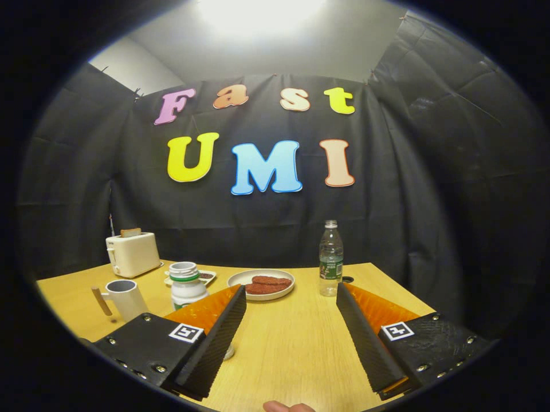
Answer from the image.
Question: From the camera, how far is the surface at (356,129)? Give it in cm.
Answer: 85.8 cm

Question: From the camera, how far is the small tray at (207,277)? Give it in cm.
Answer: 52.6 cm

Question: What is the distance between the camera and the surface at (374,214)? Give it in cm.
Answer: 80.4 cm

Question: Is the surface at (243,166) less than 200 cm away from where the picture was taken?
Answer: yes

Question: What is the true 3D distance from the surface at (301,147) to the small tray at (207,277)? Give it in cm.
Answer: 75.1 cm

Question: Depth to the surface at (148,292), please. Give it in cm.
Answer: 38.8 cm

